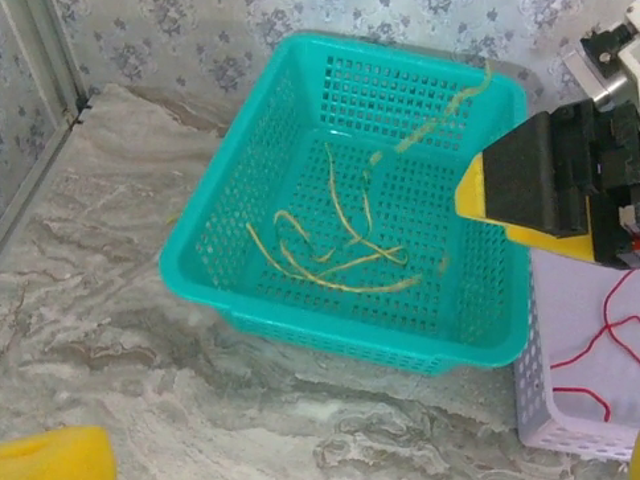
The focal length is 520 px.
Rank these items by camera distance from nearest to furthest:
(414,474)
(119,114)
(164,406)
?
(414,474) → (164,406) → (119,114)

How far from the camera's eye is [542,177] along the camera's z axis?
0.242 metres

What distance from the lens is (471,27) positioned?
563 millimetres

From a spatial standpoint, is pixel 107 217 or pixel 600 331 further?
pixel 107 217

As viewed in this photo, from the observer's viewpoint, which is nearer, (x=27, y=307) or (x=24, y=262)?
(x=27, y=307)

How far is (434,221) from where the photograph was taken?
54.3cm

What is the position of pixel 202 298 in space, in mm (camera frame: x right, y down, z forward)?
(-77, 39, 353)

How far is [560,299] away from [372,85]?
30.1 centimetres

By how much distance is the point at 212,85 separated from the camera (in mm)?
653

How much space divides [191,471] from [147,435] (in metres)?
0.044

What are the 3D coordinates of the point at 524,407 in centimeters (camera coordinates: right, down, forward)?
(16.1, 13.2, 39.0)

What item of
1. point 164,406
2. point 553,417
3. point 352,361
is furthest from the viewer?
point 352,361

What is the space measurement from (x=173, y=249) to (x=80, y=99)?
396 mm

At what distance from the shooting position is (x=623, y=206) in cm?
24.6

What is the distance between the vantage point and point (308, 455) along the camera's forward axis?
0.390m

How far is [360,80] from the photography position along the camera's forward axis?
574 mm

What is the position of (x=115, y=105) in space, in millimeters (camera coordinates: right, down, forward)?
(-241, -160, 642)

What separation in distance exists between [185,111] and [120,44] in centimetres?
10.1

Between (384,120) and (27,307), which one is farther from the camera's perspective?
(384,120)

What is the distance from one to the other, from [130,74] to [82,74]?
0.194 feet

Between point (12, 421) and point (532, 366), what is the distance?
393mm

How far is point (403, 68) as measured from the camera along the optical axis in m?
0.552

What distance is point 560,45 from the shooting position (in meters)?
0.565
